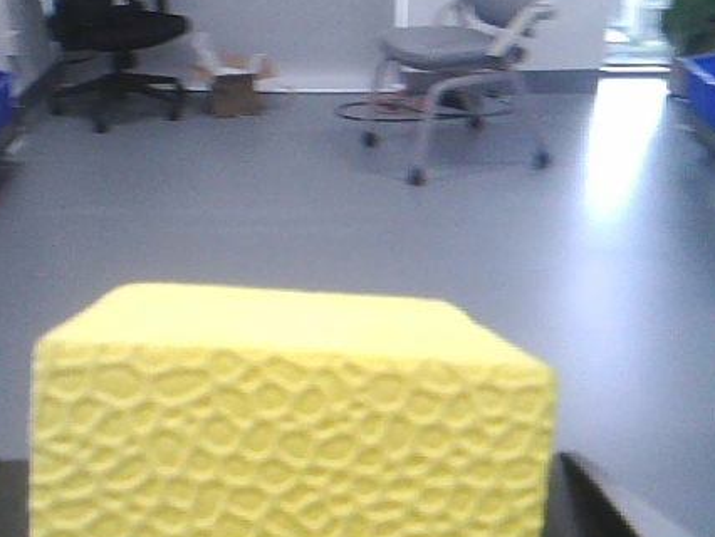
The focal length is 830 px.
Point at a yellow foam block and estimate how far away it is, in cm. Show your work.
Position in the image: (289, 482)
Edges: (31, 500), (542, 500)
Apparent size = 542 − 31 = 511 px
Actual size ≈ 5.3 cm
Depth = focal length × actual size / apparent size = 830 × 5.3 / 511 = 8.6 cm
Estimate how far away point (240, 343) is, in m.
0.080
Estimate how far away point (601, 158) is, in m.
3.108
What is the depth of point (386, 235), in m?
2.637
